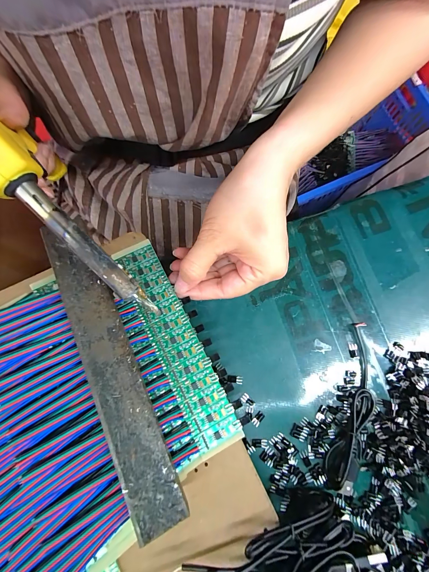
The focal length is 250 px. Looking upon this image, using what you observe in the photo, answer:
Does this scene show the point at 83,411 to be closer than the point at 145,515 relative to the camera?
No

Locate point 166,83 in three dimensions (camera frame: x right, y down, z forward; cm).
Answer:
(-3.3, -14.0, 17.2)

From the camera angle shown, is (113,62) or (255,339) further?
(255,339)

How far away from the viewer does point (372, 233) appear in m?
0.237

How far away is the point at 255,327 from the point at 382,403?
121 mm

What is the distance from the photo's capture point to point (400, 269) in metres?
0.230

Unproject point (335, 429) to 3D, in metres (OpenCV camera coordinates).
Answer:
(0.100, 0.118, 0.206)

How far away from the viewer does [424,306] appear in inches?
8.77

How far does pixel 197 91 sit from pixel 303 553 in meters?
0.325

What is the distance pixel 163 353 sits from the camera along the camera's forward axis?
18.6cm

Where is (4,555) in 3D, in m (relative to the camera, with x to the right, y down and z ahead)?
(-0.115, 0.147, 0.136)

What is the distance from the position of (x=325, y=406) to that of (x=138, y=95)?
28.2 centimetres

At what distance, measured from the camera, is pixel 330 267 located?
231 millimetres

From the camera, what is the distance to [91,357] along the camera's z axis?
0.164 metres

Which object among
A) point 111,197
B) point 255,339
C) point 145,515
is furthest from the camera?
point 111,197

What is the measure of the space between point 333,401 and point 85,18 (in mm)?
305

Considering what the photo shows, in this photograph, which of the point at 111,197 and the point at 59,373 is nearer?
the point at 59,373

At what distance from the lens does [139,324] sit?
0.191m

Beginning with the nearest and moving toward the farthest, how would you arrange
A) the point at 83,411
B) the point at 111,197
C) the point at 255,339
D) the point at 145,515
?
the point at 145,515
the point at 83,411
the point at 255,339
the point at 111,197

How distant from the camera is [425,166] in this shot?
0.493 metres

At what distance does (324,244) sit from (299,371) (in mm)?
119

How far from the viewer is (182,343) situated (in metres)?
0.188

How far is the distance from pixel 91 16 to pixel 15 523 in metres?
0.283
